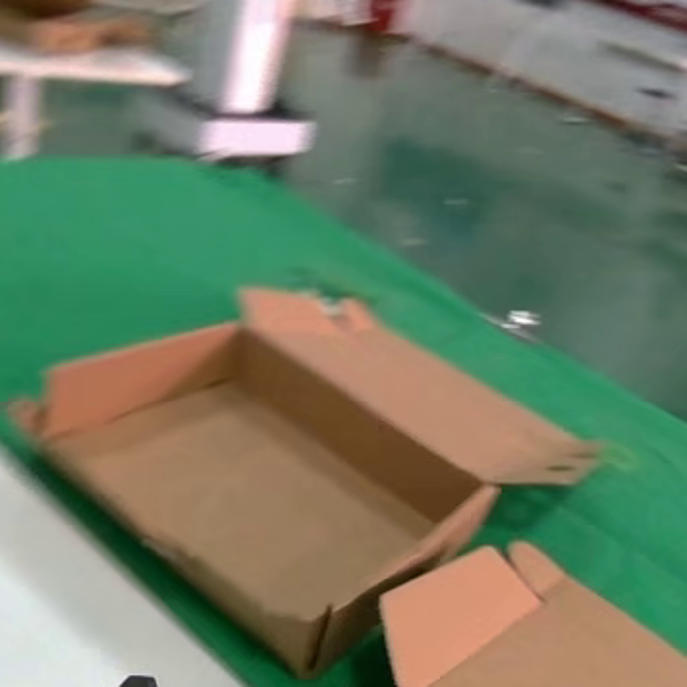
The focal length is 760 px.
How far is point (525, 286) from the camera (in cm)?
345.9
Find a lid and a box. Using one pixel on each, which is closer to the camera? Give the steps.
Lid: at (427, 398), depth ≈ 65.7 cm
Box: at (298, 456), depth ≈ 55.8 cm
Compare the depths: 55.8 < 65.7
Closer: box
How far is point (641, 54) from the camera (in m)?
6.24
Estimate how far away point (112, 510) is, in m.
0.43
